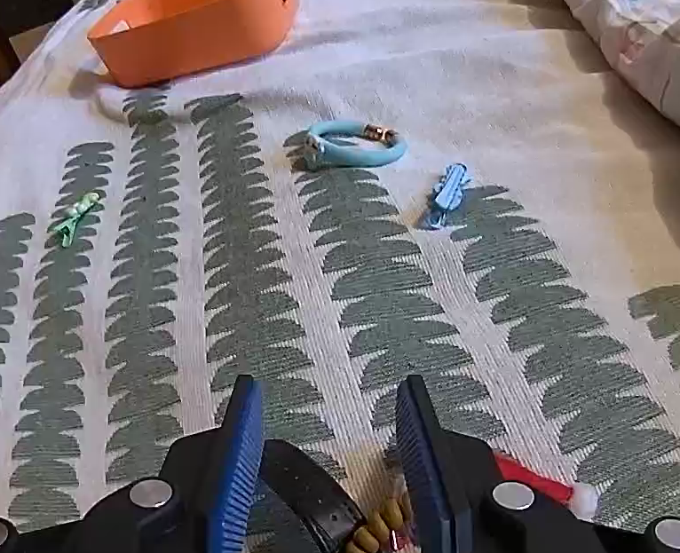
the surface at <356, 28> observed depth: 45.1 centimeters.
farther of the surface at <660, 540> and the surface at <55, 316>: The surface at <55, 316>.
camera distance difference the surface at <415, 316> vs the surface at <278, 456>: 4.5 centimeters.
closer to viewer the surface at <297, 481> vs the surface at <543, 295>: The surface at <297, 481>.
